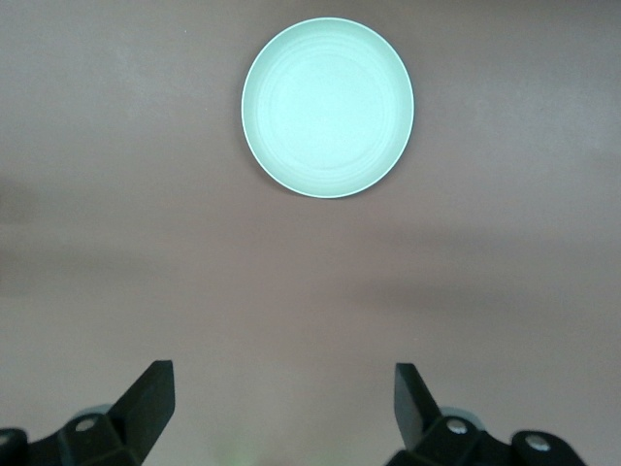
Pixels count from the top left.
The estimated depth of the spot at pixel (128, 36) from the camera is 0.487 metres.
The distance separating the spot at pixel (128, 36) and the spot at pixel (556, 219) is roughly 0.650 metres.
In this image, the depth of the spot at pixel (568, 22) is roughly 0.487 metres.
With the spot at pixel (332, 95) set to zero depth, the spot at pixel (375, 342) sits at 0.096 metres.
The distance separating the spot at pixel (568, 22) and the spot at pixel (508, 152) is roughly 0.176 metres.
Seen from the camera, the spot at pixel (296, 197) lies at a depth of 0.540 metres.
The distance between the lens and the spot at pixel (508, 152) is 0.526 metres.
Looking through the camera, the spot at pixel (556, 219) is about 0.550 metres away.
